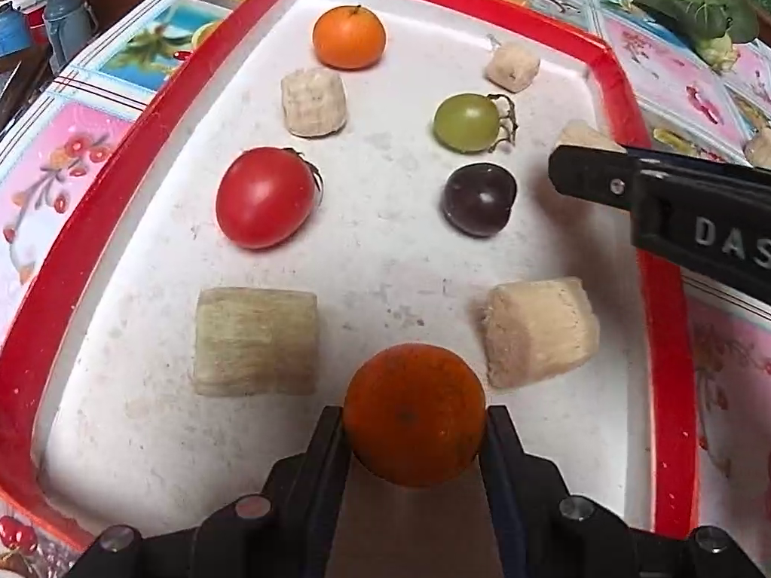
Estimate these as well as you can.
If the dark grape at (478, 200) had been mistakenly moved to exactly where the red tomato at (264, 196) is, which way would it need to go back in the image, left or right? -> Right.
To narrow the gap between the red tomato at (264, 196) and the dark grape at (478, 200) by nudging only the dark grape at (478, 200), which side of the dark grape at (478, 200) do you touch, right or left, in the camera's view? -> Right.
